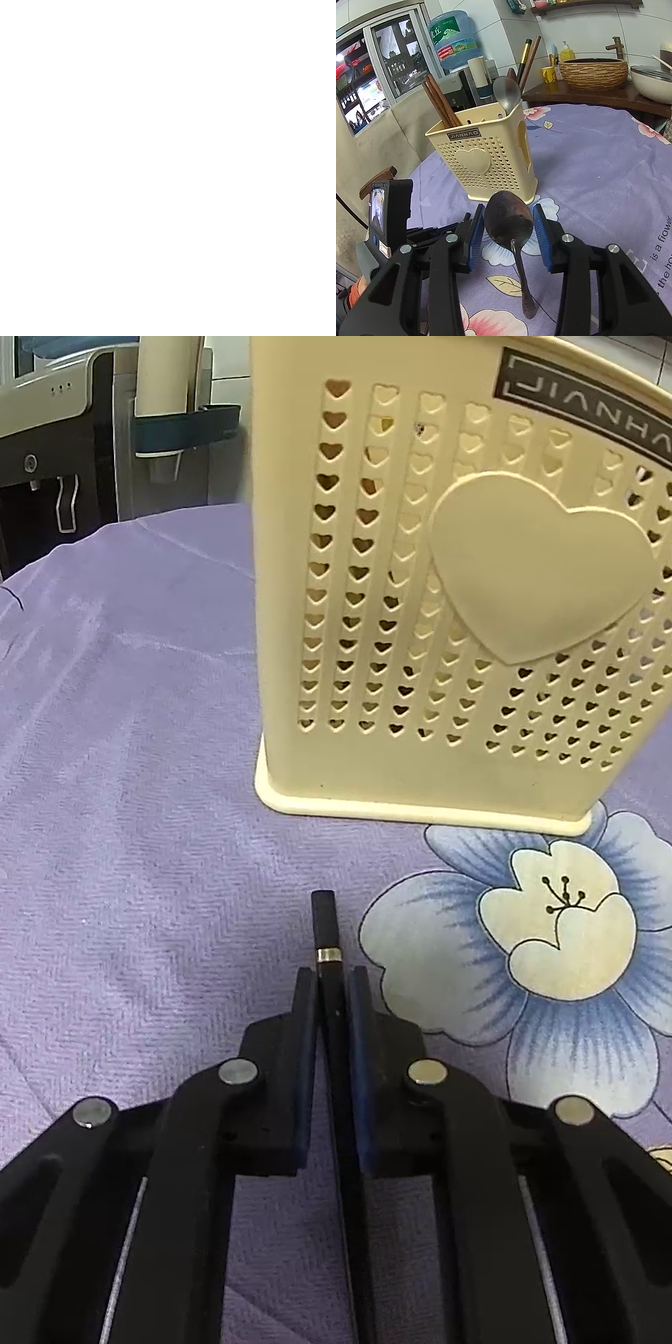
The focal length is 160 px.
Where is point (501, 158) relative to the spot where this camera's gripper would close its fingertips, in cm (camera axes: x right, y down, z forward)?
(-0.8, -4.8, 7.7)

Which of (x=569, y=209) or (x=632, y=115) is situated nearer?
(x=569, y=209)

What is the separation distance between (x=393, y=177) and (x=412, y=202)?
329mm

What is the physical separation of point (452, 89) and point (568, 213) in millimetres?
892

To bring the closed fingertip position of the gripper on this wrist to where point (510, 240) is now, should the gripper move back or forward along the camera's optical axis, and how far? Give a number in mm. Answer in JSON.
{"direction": "back", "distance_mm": 20}

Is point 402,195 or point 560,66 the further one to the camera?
point 560,66

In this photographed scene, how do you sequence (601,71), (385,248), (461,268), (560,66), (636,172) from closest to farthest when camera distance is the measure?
(461,268) → (385,248) → (636,172) → (601,71) → (560,66)

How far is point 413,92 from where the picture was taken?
2.784ft

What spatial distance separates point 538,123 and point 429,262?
474mm

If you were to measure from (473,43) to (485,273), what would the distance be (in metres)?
1.066

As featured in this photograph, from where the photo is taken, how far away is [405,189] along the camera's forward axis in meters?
0.135

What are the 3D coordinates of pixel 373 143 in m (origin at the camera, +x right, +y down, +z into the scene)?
(-0.817, -0.148, 0.734)

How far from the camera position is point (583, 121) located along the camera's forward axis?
1.342 feet

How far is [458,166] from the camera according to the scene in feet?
0.821

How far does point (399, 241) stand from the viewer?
0.116 meters

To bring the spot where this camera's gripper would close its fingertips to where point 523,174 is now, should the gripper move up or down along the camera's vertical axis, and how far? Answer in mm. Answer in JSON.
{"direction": "up", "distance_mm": 27}

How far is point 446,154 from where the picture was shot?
0.780 feet

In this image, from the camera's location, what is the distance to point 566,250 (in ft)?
0.226

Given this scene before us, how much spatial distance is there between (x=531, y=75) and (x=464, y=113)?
834mm

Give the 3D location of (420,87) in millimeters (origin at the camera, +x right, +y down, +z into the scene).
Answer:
(-591, -559, 895)

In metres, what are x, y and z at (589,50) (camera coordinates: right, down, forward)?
(0.559, -0.780, 0.721)

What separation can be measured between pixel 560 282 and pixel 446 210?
0.823 ft

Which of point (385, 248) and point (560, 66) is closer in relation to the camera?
point (385, 248)

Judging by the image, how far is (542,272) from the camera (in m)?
0.166

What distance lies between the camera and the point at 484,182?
0.260 metres

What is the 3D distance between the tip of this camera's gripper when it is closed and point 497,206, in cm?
1.7

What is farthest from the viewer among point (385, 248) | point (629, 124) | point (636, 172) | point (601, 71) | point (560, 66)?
point (560, 66)
